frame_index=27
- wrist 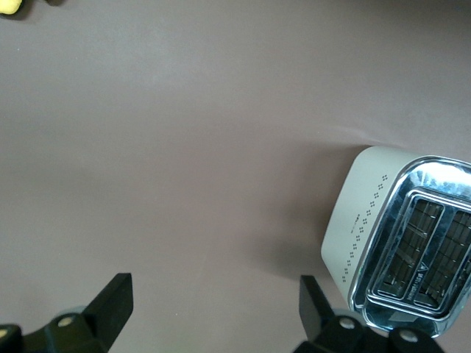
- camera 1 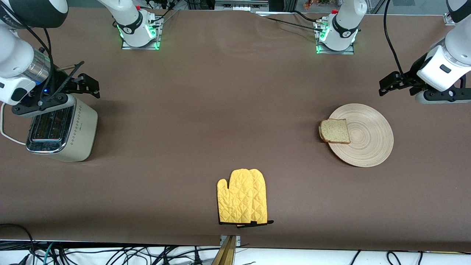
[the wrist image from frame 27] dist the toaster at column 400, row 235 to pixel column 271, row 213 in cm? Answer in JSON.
{"value_cm": 23.5}
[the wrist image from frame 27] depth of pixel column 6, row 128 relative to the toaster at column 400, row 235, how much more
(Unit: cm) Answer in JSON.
{"value_cm": 16.7}
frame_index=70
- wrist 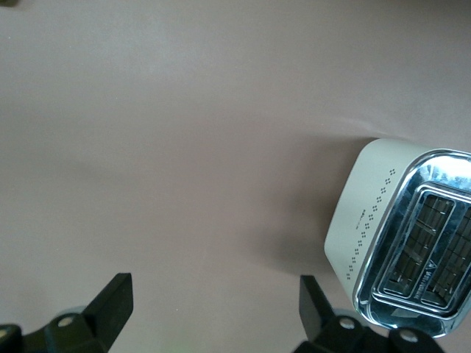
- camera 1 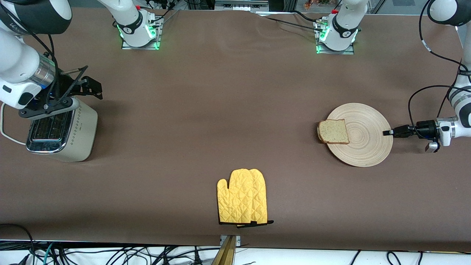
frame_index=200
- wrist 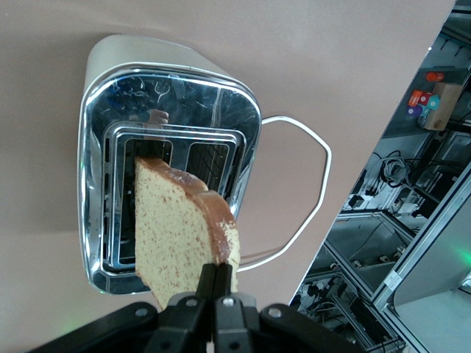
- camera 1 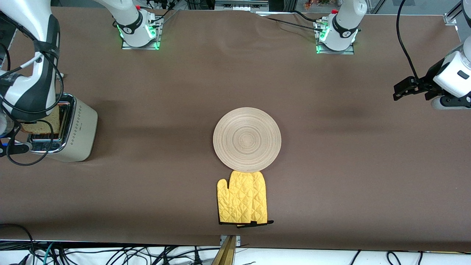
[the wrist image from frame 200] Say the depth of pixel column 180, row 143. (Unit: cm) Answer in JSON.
{"value_cm": 24.4}
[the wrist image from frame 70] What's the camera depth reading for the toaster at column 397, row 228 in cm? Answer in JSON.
{"value_cm": 35.2}
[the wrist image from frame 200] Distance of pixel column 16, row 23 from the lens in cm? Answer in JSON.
{"value_cm": 29.6}
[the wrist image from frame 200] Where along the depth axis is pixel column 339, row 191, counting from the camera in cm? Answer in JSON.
{"value_cm": 66.7}
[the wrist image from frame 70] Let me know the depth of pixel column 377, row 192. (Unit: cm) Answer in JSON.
{"value_cm": 38.9}
